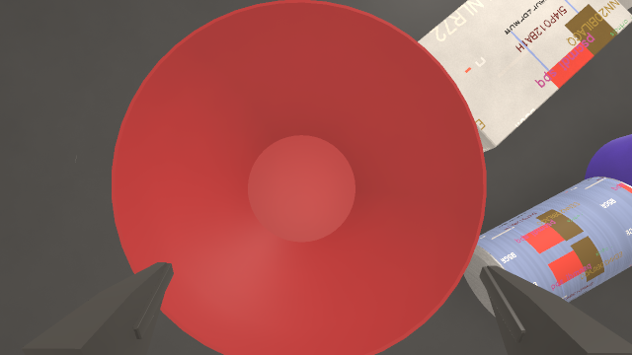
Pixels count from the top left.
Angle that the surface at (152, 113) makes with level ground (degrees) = 60 degrees
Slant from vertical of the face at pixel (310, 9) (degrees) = 25 degrees
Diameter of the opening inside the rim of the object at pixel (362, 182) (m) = 0.21 meters
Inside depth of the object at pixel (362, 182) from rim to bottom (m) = 0.08 meters
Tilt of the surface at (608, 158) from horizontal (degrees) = 90 degrees
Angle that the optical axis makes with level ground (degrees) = 81 degrees
